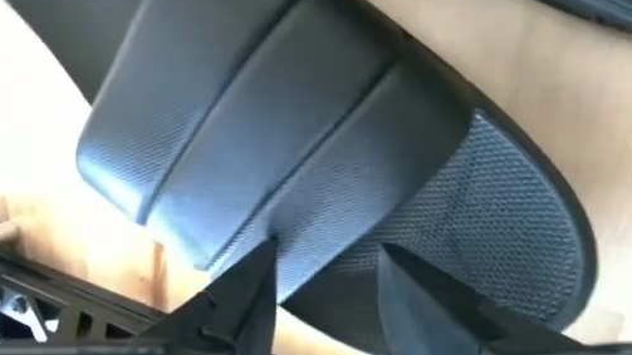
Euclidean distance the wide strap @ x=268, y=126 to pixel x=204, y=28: 0.032 m
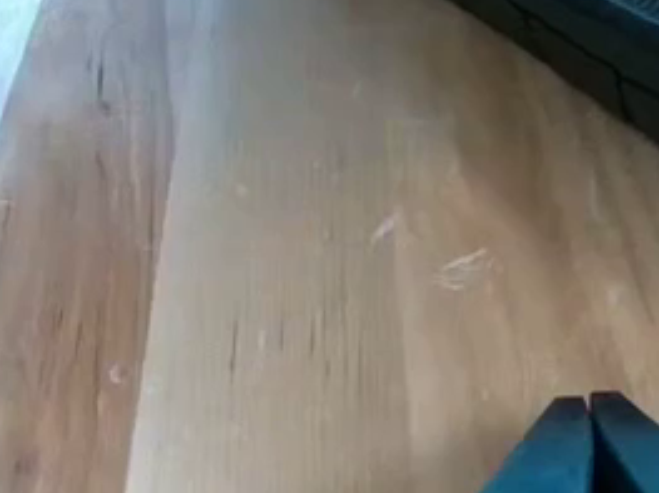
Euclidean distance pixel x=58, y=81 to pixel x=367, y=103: 0.077 m
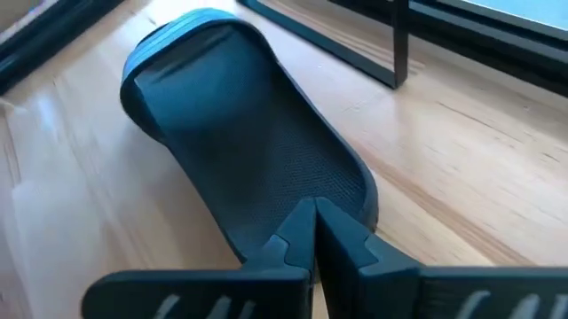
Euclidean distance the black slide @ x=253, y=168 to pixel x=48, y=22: 0.400 m
